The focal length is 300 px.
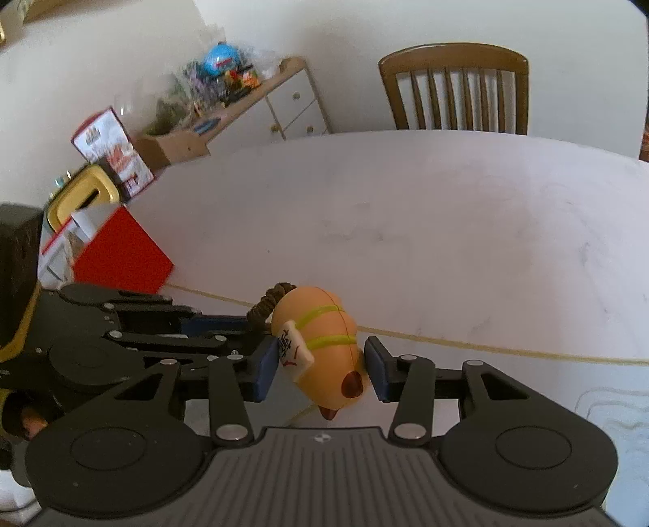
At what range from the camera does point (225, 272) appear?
312 mm

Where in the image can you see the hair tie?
(266, 304)

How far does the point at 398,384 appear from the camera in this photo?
9.1cm

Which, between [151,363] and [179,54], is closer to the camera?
[151,363]

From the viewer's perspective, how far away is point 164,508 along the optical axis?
3.3 centimetres

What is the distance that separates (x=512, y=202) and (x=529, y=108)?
840 millimetres

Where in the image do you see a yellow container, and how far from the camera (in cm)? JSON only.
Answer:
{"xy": [77, 194], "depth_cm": 48.6}

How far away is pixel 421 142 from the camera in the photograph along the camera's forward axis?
352 mm

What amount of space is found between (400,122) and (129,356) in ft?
3.164

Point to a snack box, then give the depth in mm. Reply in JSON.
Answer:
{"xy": [109, 149], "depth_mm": 529}

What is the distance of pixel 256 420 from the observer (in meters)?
0.194

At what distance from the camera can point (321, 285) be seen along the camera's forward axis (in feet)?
0.843

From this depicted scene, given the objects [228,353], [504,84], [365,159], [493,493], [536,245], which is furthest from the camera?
[504,84]

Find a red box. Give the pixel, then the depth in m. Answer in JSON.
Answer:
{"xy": [121, 259], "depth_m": 0.285}

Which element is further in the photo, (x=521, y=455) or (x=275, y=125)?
(x=275, y=125)

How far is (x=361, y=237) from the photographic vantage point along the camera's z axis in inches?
10.96

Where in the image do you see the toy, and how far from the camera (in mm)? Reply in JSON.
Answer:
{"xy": [328, 345], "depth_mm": 131}

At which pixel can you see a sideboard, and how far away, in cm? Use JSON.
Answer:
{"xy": [259, 101], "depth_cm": 74.5}

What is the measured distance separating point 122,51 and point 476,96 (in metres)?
1.113

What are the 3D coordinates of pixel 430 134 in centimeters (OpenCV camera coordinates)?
(14.6, -18.2, 35.8)

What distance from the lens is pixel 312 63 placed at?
2.986 feet

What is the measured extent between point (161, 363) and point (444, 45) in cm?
93.0

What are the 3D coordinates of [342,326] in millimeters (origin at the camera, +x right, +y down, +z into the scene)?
(9, 26, 138)
